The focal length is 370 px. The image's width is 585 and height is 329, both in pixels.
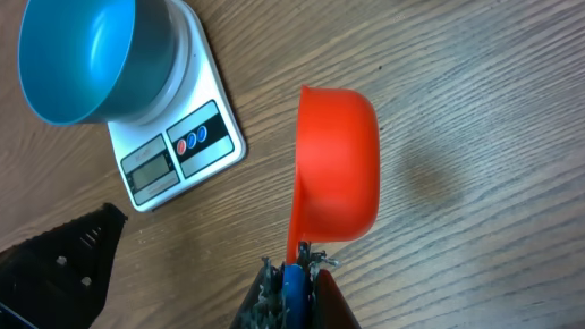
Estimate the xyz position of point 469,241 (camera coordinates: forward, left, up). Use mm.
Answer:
(261, -127, -55)

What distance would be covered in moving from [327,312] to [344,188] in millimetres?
51

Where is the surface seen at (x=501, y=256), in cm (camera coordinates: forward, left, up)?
(25.1, -14.5, -6.4)

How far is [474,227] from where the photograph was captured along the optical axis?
260 mm

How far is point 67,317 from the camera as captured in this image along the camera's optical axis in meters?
0.216

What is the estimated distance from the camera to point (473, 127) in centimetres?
26.3

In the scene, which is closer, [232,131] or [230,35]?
[232,131]

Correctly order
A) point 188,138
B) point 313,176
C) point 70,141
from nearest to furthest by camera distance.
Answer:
point 313,176, point 188,138, point 70,141

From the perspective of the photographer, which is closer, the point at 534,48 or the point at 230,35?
the point at 534,48

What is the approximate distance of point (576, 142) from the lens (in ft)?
0.766

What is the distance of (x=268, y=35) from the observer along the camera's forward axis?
0.353 metres

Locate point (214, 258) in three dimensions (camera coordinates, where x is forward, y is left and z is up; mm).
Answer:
(367, 76, -91)

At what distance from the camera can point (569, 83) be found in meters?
0.237

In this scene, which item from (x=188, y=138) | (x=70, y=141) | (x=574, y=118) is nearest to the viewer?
(x=574, y=118)

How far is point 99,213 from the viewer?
0.280m

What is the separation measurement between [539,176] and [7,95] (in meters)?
0.699

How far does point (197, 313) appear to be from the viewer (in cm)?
37.3

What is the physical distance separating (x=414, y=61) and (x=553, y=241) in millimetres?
160

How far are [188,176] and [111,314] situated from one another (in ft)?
0.655

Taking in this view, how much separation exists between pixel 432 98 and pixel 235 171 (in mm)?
192

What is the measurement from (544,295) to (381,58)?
207 millimetres

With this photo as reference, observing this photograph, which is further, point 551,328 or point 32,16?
point 32,16

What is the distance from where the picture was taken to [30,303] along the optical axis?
0.205m
